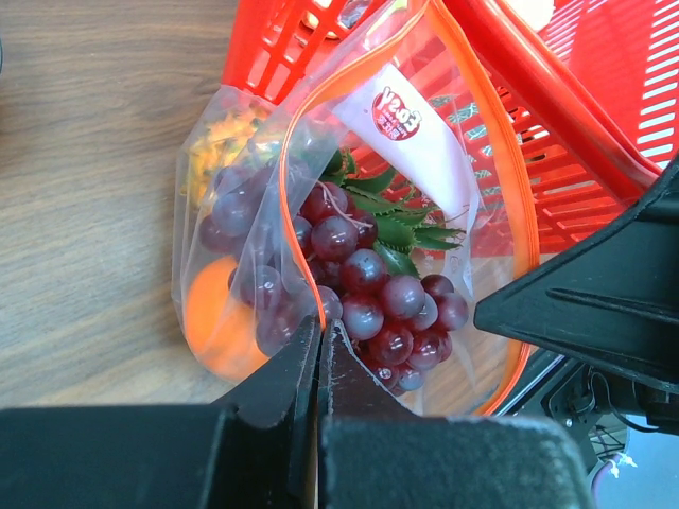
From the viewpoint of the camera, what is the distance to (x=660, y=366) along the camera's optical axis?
0.487 feet

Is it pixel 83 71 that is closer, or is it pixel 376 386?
pixel 376 386

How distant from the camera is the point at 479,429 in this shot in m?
0.033

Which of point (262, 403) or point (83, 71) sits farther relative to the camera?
point (83, 71)

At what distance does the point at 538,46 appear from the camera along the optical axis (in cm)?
16.0

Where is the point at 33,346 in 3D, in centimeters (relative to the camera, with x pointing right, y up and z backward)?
(-19.7, -5.5, -25.7)

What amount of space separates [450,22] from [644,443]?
65.9 cm

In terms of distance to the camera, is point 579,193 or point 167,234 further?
point 167,234

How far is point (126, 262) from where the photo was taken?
0.957 feet

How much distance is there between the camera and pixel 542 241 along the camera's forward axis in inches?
11.82

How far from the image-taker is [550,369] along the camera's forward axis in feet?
1.650

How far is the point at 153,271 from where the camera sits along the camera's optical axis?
299mm

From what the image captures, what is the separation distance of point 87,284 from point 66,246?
29 millimetres

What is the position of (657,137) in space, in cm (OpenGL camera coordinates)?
(24.7, 9.6, -32.4)

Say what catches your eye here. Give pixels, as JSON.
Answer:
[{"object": "red-orange zipper", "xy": [499, 159]}, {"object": "white label", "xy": [408, 122]}, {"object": "pineapple", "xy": [225, 140]}]

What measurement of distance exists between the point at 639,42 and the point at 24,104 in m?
0.507

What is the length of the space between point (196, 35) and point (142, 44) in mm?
46

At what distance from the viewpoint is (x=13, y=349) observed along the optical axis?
0.827ft
